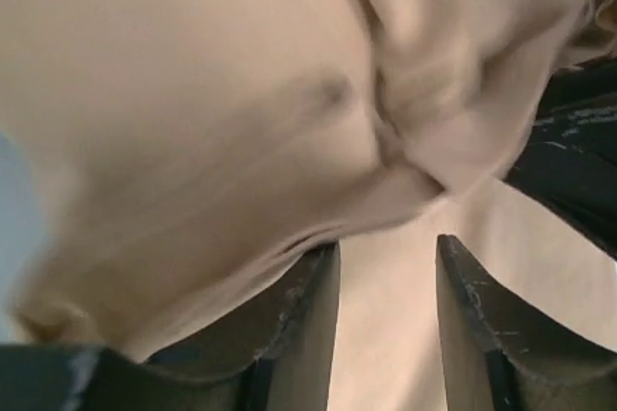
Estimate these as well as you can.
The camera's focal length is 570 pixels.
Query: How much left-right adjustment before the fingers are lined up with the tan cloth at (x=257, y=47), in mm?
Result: left 34 millimetres
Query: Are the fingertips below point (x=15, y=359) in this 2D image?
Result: no
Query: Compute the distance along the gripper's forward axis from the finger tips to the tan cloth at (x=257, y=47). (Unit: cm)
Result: 4.3 centimetres
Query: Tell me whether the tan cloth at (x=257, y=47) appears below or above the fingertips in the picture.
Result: above
